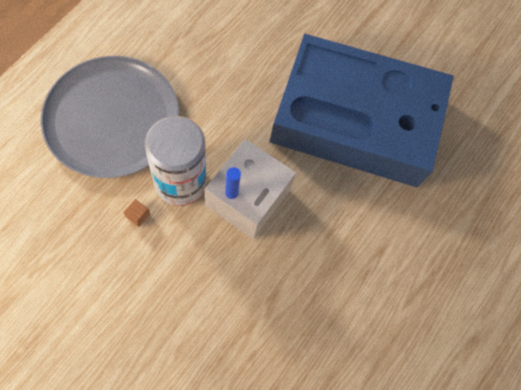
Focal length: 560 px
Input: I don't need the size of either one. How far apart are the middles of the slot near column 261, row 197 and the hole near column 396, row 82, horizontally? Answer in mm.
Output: 236mm.
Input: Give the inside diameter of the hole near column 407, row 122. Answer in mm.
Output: 22mm.
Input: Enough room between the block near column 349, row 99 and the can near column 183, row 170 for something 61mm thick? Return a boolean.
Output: True
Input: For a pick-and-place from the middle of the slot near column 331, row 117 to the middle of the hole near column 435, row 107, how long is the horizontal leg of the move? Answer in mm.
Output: 130mm.
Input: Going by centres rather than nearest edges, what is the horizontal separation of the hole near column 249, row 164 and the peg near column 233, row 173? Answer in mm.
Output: 42mm.
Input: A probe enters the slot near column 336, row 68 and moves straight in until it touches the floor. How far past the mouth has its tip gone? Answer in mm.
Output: 4mm.
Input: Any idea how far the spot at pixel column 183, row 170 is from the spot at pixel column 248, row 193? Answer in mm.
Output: 93mm.
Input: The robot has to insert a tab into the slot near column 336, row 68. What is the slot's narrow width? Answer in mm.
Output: 50mm.
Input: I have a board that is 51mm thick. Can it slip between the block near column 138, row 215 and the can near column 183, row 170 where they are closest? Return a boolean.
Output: False
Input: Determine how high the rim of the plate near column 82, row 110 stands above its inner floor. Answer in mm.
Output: 11mm.
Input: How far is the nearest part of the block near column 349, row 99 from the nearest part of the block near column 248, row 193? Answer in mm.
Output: 40mm.
